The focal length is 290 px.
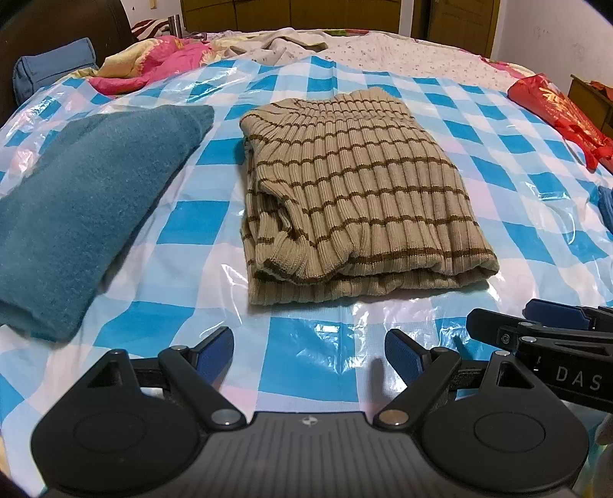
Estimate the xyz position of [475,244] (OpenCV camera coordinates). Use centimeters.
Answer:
(11.7, -1.6, 17.8)

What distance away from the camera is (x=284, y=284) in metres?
0.178

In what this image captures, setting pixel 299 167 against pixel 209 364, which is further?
pixel 299 167

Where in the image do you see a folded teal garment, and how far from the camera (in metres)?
(77, 207), 0.158 metres

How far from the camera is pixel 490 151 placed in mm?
332

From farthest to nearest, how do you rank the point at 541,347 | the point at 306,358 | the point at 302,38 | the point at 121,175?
the point at 302,38 > the point at 121,175 > the point at 306,358 > the point at 541,347

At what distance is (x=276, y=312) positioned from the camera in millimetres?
185

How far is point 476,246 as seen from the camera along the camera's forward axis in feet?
0.580

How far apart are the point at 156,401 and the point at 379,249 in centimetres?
15.0

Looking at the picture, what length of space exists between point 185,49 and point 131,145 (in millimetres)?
700

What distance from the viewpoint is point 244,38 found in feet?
2.622

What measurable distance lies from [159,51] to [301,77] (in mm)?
522

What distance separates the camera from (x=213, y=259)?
0.206 m

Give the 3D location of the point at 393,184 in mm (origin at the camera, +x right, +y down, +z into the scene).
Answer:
(61, -60, 198)

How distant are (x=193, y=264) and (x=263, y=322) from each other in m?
0.072

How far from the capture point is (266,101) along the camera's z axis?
0.387 meters

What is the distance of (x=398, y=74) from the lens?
0.529 meters

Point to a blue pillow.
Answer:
(54, 73)

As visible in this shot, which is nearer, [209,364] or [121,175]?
[209,364]

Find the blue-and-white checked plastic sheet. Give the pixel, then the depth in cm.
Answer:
(184,226), 22.9 cm
